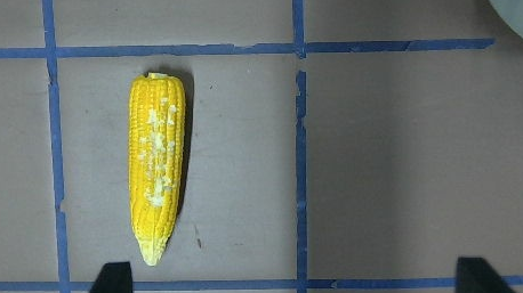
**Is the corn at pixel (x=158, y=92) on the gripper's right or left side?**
left

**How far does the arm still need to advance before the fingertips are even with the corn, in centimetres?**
31.6 cm

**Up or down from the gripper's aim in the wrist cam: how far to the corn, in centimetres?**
up 1.5 cm

